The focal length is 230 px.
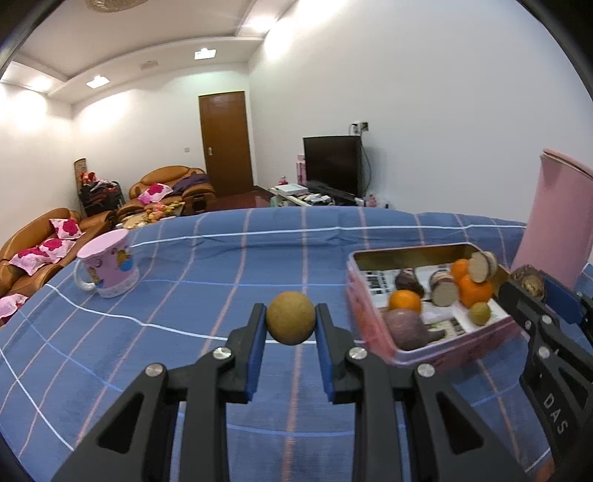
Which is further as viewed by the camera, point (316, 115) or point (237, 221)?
point (316, 115)

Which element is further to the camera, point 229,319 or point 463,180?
point 463,180

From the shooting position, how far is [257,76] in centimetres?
300.6

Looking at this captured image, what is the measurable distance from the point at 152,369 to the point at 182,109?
454.7 cm

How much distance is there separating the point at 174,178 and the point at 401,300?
3912mm

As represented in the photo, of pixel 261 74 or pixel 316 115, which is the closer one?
pixel 316 115

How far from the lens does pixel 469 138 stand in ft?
2.462

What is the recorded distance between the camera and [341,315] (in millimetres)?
233

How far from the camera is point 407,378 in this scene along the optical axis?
0.066 meters

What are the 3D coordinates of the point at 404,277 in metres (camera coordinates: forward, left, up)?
(0.226, -0.125, -0.026)

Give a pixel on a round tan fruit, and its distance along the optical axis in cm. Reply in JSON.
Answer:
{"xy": [291, 322], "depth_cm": 10.2}

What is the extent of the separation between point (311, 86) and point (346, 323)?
7.892 ft

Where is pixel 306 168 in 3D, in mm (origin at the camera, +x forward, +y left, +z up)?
(2074, -158, 817)

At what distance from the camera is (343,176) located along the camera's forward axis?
1618 millimetres

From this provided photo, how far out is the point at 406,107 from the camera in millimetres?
1035

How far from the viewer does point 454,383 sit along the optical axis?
13.2 cm

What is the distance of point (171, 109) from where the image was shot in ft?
10.201

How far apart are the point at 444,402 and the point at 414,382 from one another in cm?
1.5

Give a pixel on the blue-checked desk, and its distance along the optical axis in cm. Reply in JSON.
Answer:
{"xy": [185, 296], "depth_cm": 27.3}
